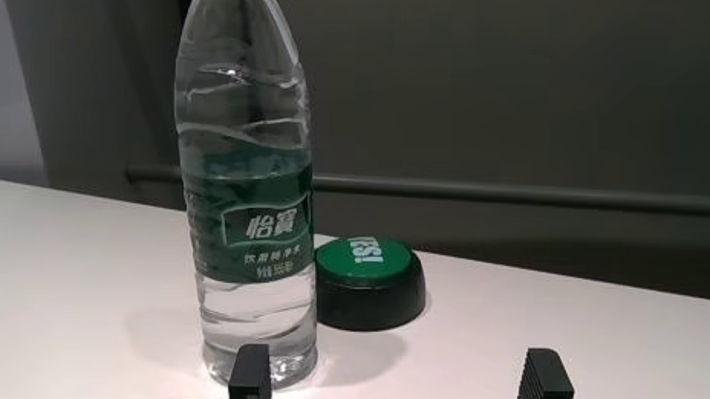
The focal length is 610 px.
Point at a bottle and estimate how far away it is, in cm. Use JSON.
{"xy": [239, 92], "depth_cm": 24.1}
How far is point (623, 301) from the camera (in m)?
0.409
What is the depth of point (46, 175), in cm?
62.0
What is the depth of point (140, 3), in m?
0.764
